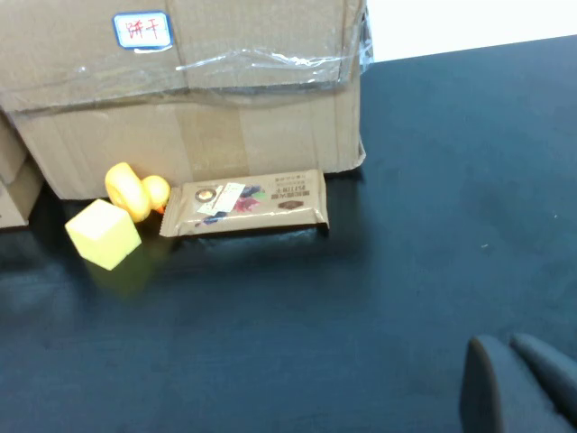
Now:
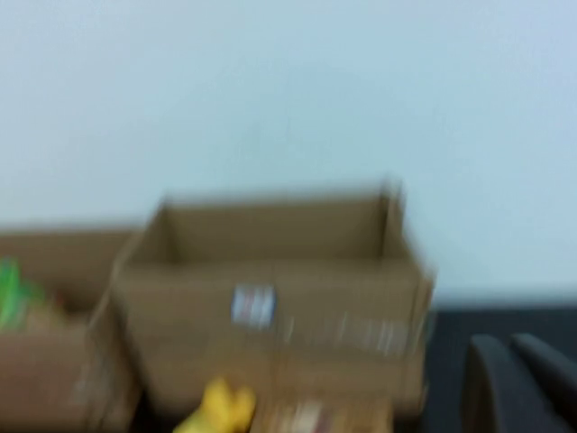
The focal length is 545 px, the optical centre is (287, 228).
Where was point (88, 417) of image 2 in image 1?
out of view
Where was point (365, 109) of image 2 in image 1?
out of view
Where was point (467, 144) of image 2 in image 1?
out of view
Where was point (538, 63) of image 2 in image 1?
out of view
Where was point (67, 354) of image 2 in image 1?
out of view
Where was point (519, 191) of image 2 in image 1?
out of view
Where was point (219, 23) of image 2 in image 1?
out of view
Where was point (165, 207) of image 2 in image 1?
out of view
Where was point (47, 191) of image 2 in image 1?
out of view
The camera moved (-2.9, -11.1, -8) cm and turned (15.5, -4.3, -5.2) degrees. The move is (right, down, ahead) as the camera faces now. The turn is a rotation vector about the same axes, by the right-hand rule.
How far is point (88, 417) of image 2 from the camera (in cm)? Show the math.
In image 1: out of view, so can't triangulate
Estimated depth ~ 56.7 cm
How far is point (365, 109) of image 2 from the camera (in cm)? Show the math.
In image 1: out of view, so can't triangulate
Estimated depth ~ 61.7 cm
